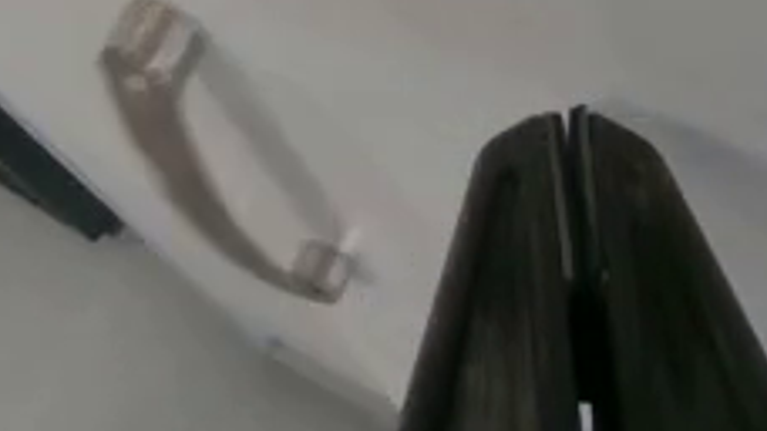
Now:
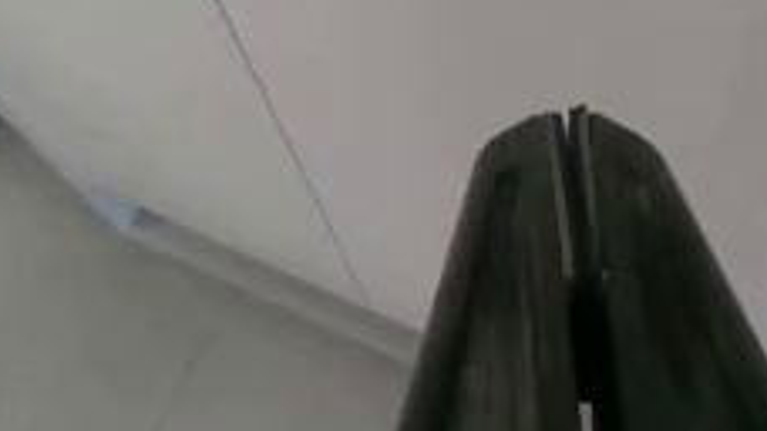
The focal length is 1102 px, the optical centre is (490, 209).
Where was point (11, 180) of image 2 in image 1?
[148, 281]
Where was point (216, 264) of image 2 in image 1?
[354, 397]
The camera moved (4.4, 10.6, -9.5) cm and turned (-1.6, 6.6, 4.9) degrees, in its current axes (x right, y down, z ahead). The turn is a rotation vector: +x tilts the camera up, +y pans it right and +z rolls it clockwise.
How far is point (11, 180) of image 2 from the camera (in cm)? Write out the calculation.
In image 1: (148, 281)
Lens distortion: small
With the camera's turn undone = (148, 281) rotated by (1.6, -6.6, -4.9) degrees = (10, 288)
Shift in y = 288 - 180 = 108 px
Pixels from centre = 288 - 209 = 79 px
Depth = (focal length * move down - pixels from centre * move ahead) / shift = (1102 * 10.6 - 79 * (-9.5)) / 108 = (11681.2 - (-750.5)) / 108 = 12431.7 / 108 = 115.1 cm
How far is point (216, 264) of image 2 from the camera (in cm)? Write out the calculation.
In image 1: (354, 397)
Lens distortion: small
With the camera's turn undone = (354, 397) rotated by (1.6, -6.6, -4.9) degrees = (239, 386)
Shift in y = 386 - 264 = 122 px
Pixels from centre = 386 - 209 = 177 px
Depth = (focal length * move down - pixels from centre * move ahead) / shift = (1102 * 10.6 - 177 * (-9.5)) / 122 = (11681.2 - (-1681.5)) / 122 = 13362.7 / 122 = 109.5 cm
